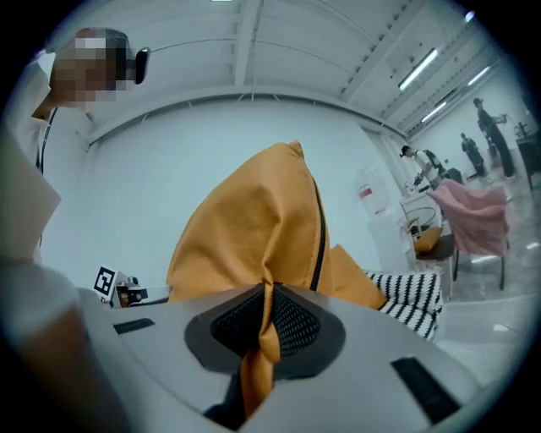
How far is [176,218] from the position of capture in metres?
0.754

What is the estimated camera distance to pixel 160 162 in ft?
2.679

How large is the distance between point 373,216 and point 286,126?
4.475 feet

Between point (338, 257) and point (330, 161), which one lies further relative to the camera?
point (330, 161)

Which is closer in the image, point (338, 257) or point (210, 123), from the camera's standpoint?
point (338, 257)

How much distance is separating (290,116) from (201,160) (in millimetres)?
1237

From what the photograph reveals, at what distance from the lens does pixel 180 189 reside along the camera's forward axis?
2.660 ft

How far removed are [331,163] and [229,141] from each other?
107.7cm

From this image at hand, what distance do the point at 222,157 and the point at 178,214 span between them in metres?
0.570

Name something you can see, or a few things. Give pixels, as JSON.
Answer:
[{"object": "orange pillow", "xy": [254, 238]}]

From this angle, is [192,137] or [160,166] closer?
[160,166]

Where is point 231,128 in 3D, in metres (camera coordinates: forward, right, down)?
(1.072, -0.400, -0.895)

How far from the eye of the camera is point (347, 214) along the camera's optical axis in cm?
111.4

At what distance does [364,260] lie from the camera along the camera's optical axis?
1.033 meters

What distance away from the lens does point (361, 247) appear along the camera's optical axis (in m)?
1.061

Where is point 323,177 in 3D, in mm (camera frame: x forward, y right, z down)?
(1162, 507, -414)

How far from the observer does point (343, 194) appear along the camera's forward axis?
1.174 m

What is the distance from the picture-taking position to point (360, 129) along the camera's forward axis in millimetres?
1824
